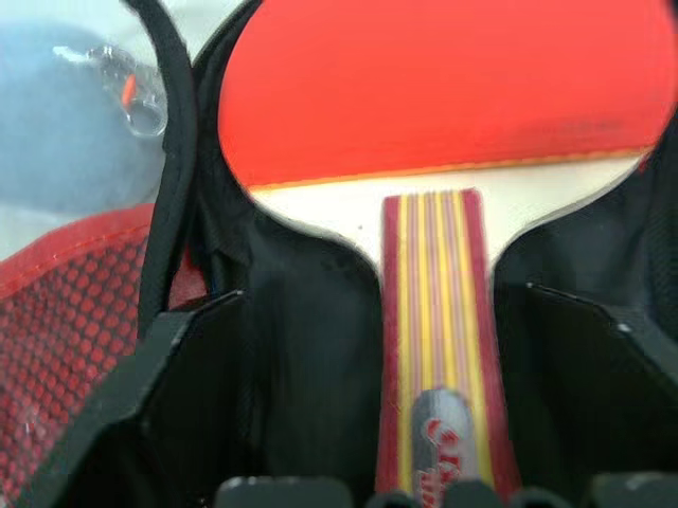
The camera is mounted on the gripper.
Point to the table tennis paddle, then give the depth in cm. column 445, row 95, 11.1 centimeters
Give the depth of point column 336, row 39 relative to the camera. approx. 12.0 centimeters
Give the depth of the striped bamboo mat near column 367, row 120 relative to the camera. This photo doesn't show any striped bamboo mat.
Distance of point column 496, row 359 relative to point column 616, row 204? approx. 6.1 centimeters
